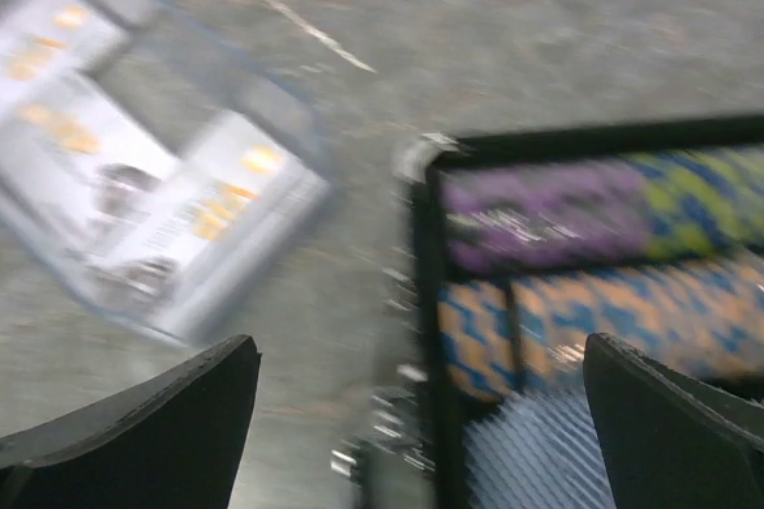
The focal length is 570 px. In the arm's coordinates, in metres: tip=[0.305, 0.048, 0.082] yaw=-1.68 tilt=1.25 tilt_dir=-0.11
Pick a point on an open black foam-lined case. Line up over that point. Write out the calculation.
Open black foam-lined case: pixel (429, 293)
Spot straight below the gripper: (420, 371)
Gap right in the picture: about 0.003 m
Gap up in the picture: about 0.026 m
Picture right, in the arm's axes = (cos(yaw), sin(yaw)) = (cos(-1.68), sin(-1.68)) = (-0.109, -0.994)
Picture up, in the arm's axes = (-sin(yaw), cos(yaw)) = (0.994, -0.109)
Move = gap right * picture right + gap up * picture up = 0.003 * (-0.109, -0.994) + 0.026 * (0.994, -0.109) = (0.026, -0.006) m
Target = tip + move = (0.305, 0.048) + (0.026, -0.006) = (0.331, 0.042) m
Length of the move = sqrt(0.026^2 + (-0.006)^2) = 0.027 m
Lined up before the move (within 0.02 m)? 0.027 >= 0.02, so no
